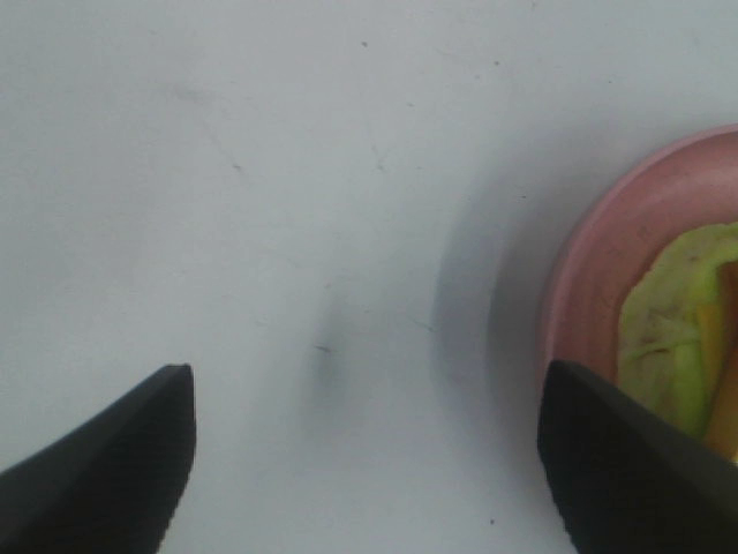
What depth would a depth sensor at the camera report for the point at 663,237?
About 0.24 m.

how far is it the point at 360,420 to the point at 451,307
About 0.06 m.

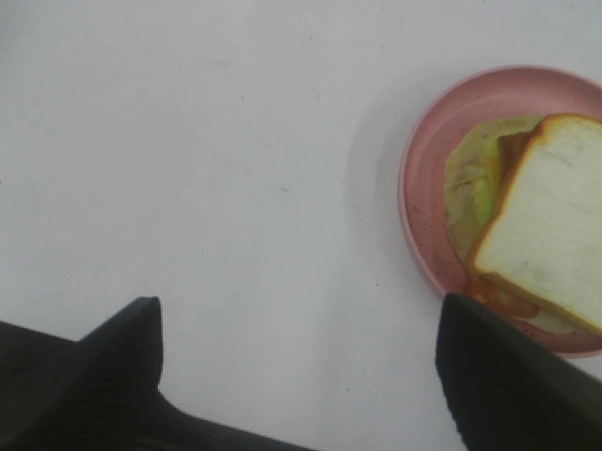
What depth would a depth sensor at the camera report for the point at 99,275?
About 0.33 m.

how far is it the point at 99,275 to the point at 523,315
About 0.29 m.

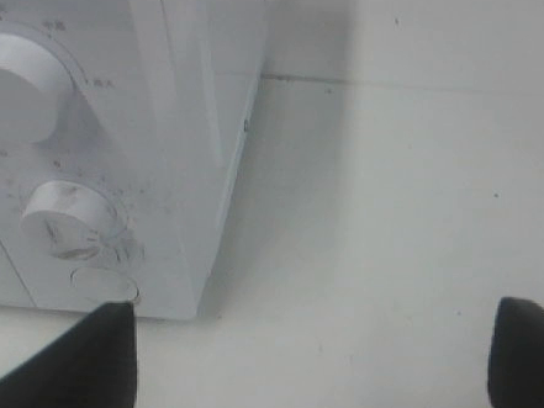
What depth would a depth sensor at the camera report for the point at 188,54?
About 0.29 m.

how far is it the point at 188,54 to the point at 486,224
About 0.24 m.

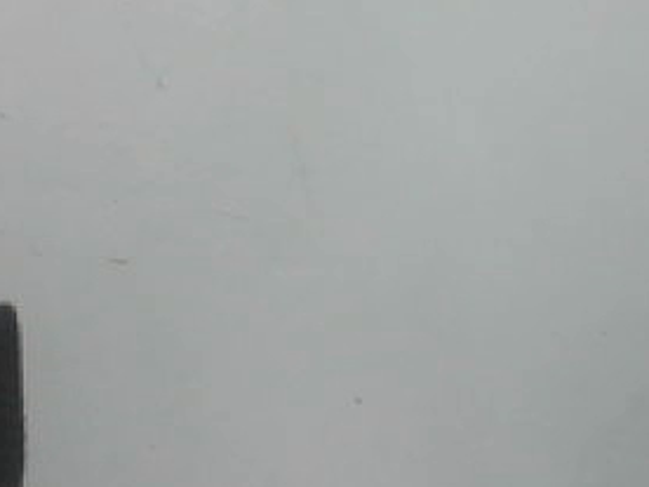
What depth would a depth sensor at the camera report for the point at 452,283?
About 0.41 m.

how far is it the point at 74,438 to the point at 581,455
About 0.16 m.

